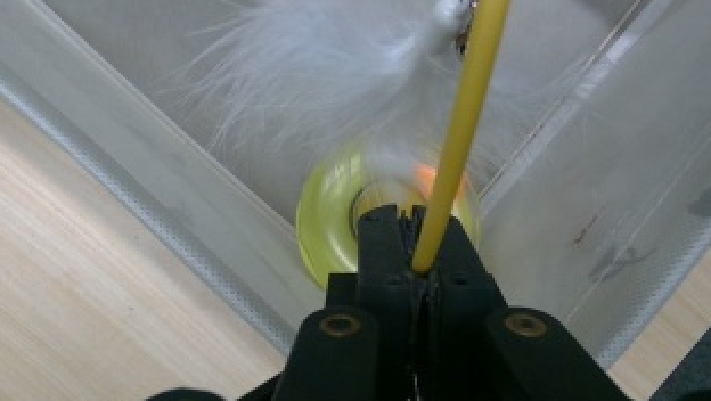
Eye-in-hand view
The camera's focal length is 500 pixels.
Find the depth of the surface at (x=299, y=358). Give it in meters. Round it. 0.07 m
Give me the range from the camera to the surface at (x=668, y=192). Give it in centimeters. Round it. 14 cm
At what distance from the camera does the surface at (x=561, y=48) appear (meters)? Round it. 0.30 m
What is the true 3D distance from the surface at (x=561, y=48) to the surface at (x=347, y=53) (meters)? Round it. 0.13 m
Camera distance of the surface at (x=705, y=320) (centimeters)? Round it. 30 cm
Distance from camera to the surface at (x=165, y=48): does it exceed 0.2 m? yes
